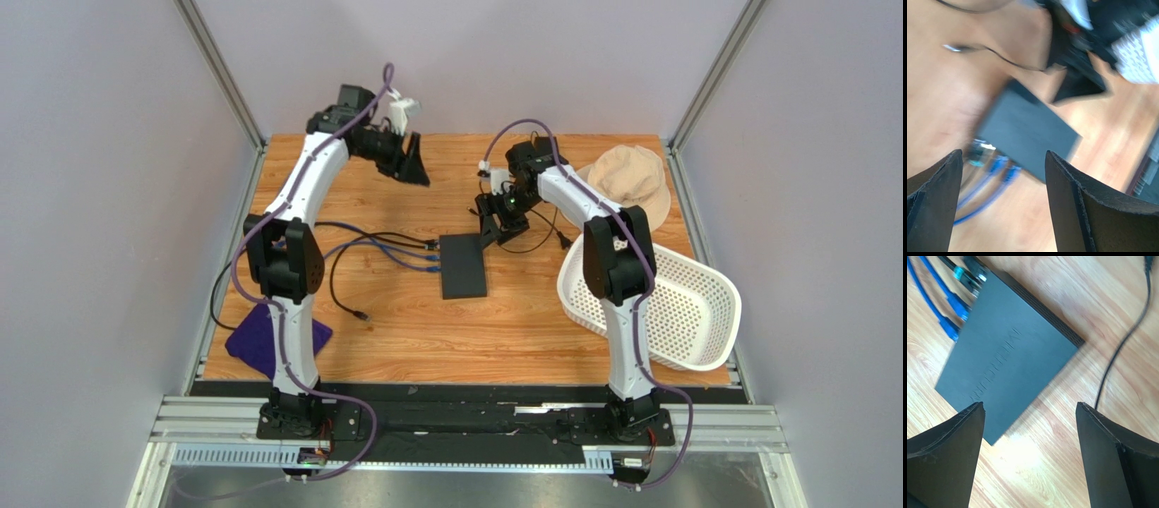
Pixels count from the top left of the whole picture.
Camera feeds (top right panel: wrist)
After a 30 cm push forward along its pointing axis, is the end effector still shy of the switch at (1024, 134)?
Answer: No
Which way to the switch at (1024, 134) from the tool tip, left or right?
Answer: right
